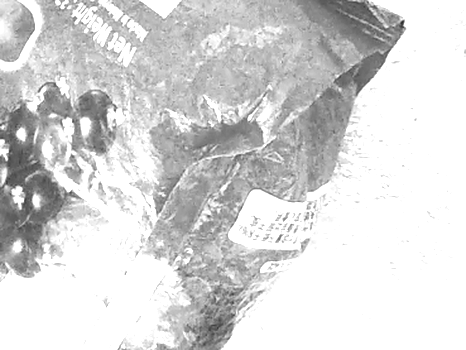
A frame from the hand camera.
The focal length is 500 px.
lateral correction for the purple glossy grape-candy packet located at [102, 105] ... Left: 2.4 cm.
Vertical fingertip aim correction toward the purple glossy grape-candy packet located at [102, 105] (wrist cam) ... Up.
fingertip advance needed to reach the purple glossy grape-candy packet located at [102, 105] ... 3.5 cm.
